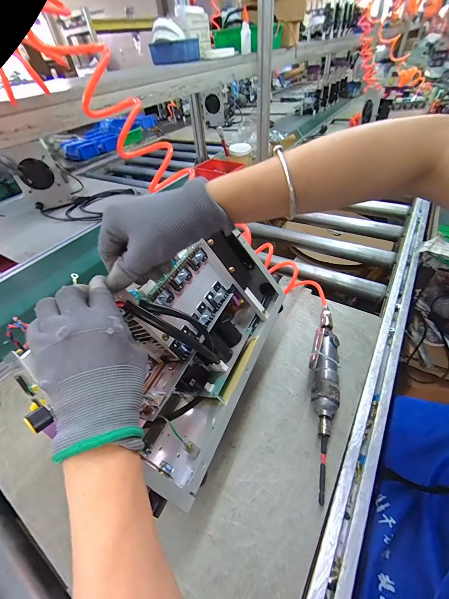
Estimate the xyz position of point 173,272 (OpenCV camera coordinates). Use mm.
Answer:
(-69, -36, 343)

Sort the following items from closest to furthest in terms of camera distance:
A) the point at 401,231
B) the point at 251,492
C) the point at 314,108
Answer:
the point at 251,492 → the point at 401,231 → the point at 314,108

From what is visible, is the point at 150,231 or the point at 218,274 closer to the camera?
the point at 150,231

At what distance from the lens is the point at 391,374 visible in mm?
448

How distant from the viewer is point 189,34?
2.935 feet

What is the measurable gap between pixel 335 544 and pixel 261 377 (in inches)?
8.94

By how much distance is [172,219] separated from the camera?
0.207 m

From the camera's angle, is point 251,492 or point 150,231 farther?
point 251,492

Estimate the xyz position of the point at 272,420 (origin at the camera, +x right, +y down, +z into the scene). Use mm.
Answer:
(77, 194, 411)

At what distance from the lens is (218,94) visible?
1.752 metres

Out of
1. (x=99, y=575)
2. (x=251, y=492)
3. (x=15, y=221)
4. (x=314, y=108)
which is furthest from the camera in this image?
(x=314, y=108)

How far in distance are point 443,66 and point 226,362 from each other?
9.271 feet

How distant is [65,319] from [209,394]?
0.724 feet

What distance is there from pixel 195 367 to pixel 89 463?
23.0 cm

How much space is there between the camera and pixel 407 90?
101.6 cm

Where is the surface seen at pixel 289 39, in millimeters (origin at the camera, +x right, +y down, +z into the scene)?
(262, -1041, 1025)

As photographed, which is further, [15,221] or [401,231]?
[15,221]

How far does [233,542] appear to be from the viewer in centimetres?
31.3

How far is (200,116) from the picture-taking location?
1.213 meters

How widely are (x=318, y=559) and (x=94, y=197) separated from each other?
1.333 metres

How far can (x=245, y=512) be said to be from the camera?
0.333 metres

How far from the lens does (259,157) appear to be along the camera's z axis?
3.864ft

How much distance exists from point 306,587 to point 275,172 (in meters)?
0.431
